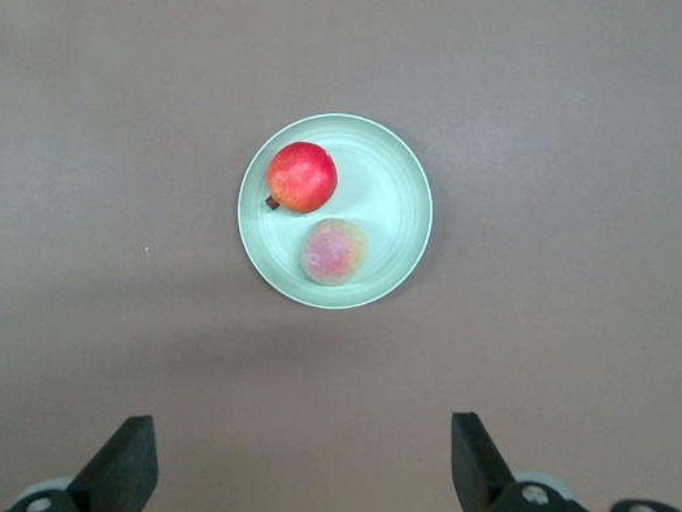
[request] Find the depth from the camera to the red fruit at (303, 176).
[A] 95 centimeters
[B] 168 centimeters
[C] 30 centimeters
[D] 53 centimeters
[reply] D
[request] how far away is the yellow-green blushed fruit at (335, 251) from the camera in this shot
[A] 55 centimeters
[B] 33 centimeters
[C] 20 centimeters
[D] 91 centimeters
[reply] A
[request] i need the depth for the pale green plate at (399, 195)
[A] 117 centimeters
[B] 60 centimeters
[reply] B
